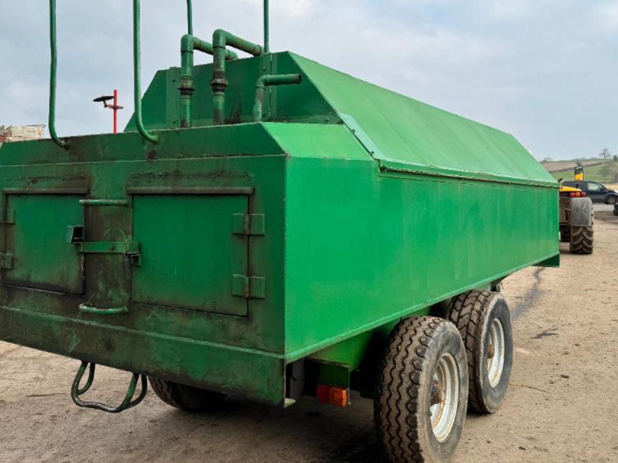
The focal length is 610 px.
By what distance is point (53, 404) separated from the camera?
15.2 ft

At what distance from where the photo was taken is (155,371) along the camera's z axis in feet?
9.62

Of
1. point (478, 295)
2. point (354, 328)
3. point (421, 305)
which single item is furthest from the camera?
point (478, 295)

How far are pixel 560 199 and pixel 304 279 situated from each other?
1338cm

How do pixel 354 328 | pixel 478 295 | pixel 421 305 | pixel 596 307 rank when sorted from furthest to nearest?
pixel 596 307
pixel 478 295
pixel 421 305
pixel 354 328

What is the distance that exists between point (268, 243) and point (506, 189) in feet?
10.4

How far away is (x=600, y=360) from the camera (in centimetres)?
583

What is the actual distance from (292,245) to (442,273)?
5.34ft

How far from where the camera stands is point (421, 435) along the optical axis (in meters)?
3.25

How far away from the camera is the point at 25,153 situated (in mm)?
3423

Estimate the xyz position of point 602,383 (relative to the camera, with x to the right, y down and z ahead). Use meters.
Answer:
(2.45, 1.27, 5.15)

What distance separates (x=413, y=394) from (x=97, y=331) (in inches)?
65.3

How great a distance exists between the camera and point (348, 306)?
9.41ft

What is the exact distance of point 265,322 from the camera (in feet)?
8.43

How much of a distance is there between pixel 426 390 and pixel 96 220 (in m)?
1.94

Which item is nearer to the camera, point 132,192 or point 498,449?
point 132,192

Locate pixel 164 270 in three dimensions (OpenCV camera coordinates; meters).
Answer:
(-0.68, 0.19, 2.89)

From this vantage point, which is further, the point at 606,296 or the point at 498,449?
the point at 606,296

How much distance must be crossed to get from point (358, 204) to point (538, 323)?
17.5ft

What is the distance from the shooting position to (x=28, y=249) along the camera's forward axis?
3.38 meters

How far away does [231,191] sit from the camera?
2.63 m

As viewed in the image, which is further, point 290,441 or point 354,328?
point 290,441

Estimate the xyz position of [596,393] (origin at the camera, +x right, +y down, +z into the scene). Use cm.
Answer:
(228, 128, 490)
